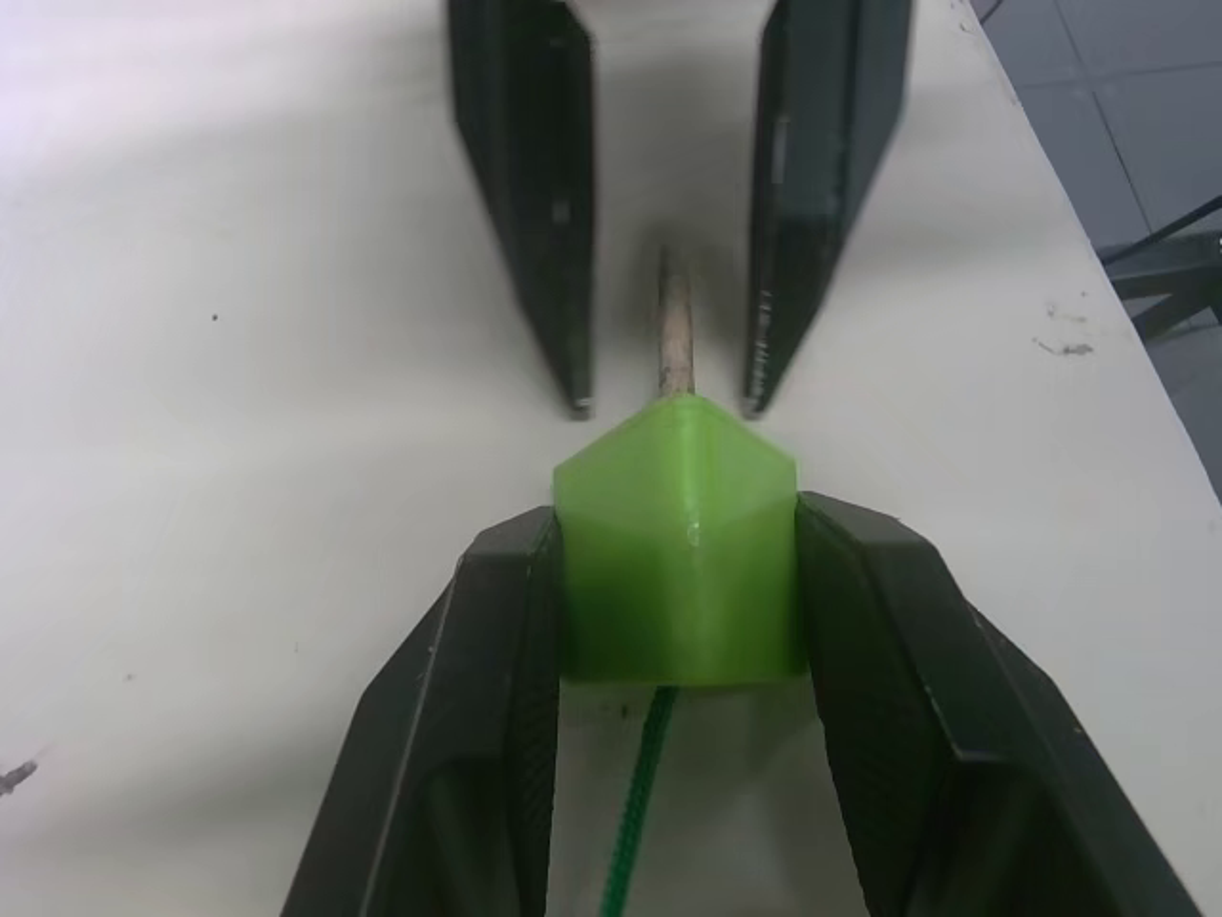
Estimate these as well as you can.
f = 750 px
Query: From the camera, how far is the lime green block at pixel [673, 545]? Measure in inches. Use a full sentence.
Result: The lime green block at pixel [673, 545] lies at roughly 3.1 in from the camera.
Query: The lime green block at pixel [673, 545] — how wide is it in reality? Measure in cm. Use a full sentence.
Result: The lime green block at pixel [673, 545] is approximately 2.8 cm in width.
